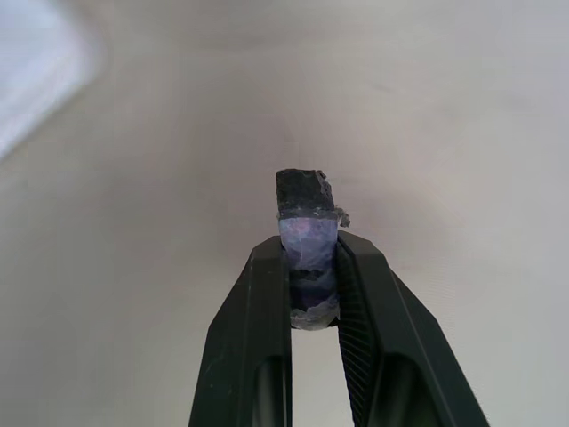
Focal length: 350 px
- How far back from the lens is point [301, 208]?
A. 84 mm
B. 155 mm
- A.
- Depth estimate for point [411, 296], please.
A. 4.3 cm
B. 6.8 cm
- B.
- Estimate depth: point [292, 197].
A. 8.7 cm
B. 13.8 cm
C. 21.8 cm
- A.
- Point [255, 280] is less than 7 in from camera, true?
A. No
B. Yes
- B.
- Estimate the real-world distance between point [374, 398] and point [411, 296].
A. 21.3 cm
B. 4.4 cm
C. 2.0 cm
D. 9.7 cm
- C.
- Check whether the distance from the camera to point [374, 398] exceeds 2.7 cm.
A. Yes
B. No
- A.
